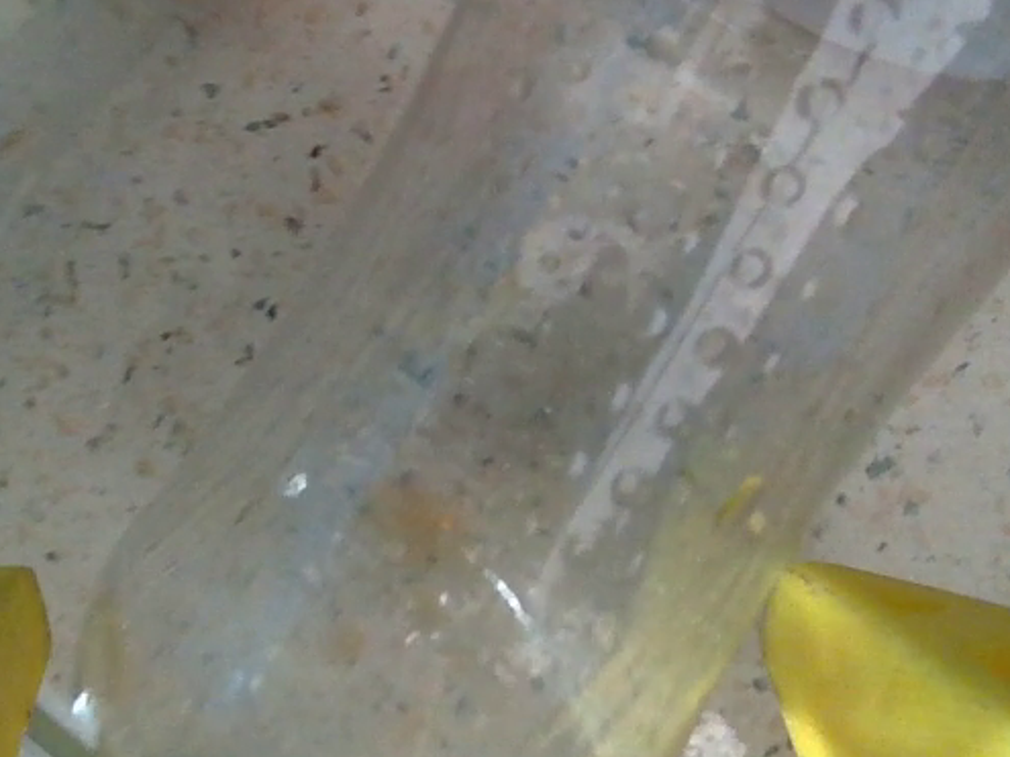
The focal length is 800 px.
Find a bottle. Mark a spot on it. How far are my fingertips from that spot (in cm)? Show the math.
Where the fingertips would meet: at (402, 606), depth ≈ 9.3 cm
Bottle: at (707, 174), depth ≈ 11.0 cm
Forward = object depth - fingertip depth = 11.0 - 9.3 = 1.7 cm
Right of the fingertips ≈ 4.2 cm
Down from the fingertips ≈ -5.3 cm
Straight-line distance = √(forward² + right² + down²) = √(1.7² + 4.2² + (-5.3)²) = 7.0 cm
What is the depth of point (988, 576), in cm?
11.0
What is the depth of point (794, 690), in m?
0.09
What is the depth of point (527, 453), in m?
0.12
